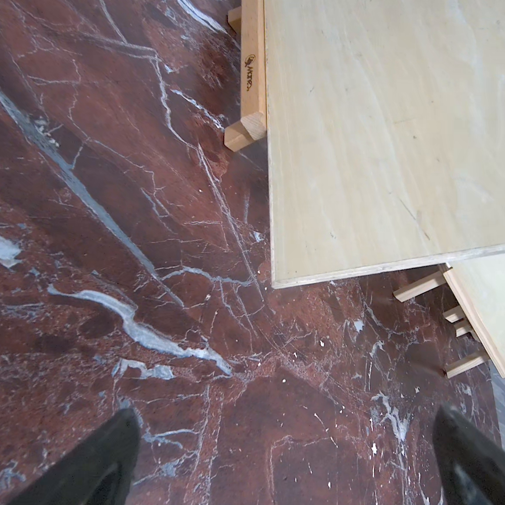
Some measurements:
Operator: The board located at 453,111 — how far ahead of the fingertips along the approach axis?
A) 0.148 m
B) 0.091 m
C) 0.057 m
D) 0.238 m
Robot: A)
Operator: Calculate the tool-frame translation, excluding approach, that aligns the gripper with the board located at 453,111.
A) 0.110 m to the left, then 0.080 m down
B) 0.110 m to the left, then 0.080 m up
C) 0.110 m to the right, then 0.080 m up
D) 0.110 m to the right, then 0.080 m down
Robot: C)
